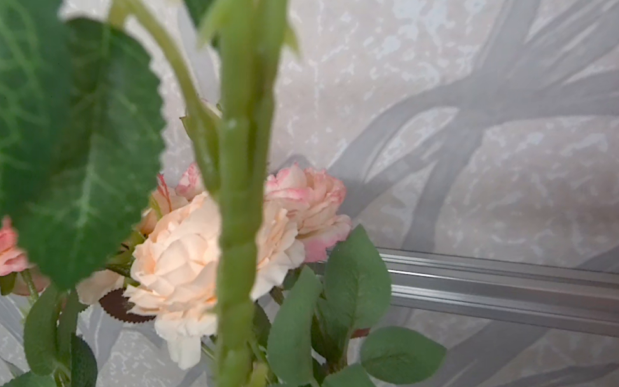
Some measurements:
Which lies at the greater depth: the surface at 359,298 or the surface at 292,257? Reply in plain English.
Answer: Ranking the surface at 359,298 and the surface at 292,257 by depth, the farther comes out as the surface at 359,298.
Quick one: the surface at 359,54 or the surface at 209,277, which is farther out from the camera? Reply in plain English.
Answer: Of the surface at 209,277 and the surface at 359,54, the one farther from the camera is the surface at 359,54.
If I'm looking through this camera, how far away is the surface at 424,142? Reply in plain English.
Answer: Measured from the camera, the surface at 424,142 is 35.2 cm away.
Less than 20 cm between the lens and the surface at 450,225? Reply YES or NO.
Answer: NO.
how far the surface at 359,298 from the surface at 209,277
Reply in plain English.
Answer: The actual distance between the surface at 359,298 and the surface at 209,277 is close to 10.8 cm.
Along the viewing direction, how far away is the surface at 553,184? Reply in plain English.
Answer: The surface at 553,184 sits 35.6 cm from the camera.
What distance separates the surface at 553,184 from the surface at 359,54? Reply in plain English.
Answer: The estimated distance from the surface at 359,54 to the surface at 553,184 is 16.6 cm.
